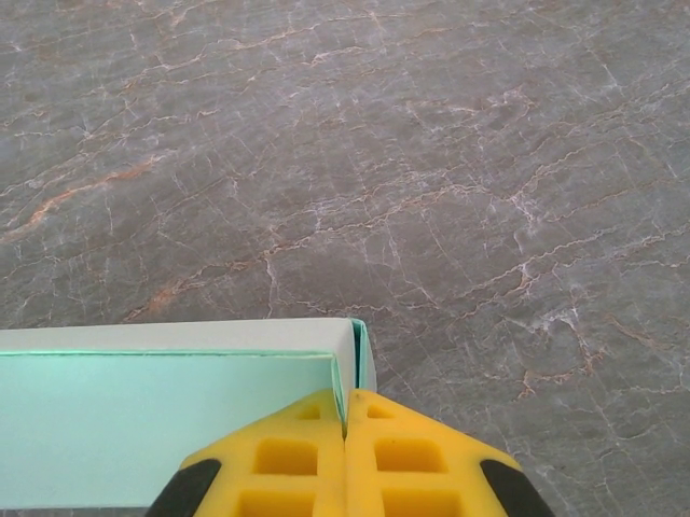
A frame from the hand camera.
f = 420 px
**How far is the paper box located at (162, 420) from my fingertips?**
Approximately 4.7 centimeters.

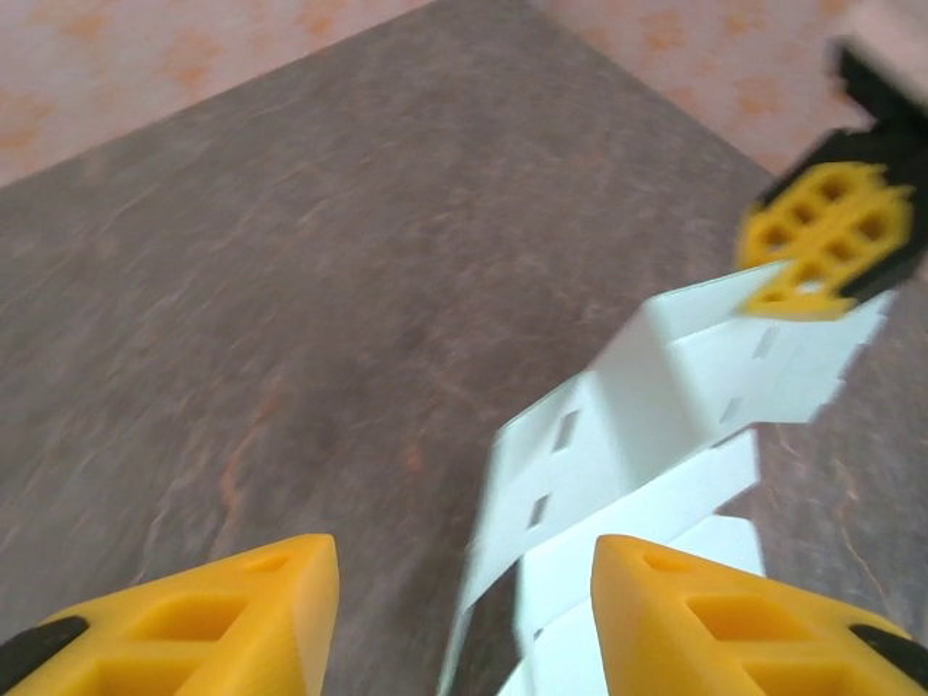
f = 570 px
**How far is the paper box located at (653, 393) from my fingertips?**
Approximately 9.8 centimeters.

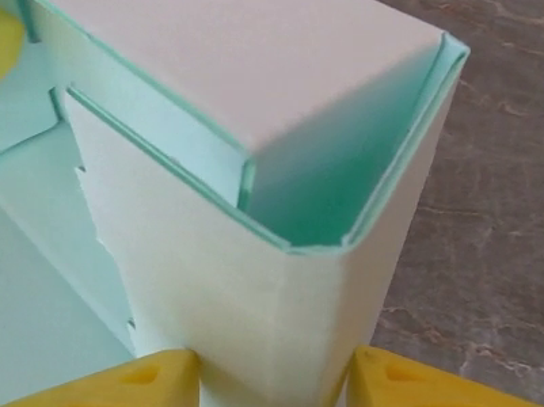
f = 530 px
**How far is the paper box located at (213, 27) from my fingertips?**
Approximately 6.0 centimeters.

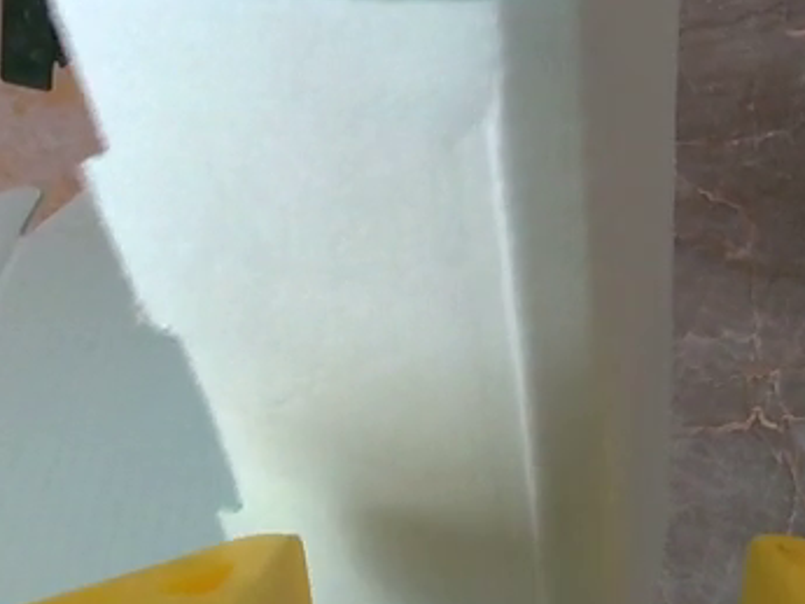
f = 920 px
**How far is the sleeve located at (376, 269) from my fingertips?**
Approximately 3.8 centimeters.

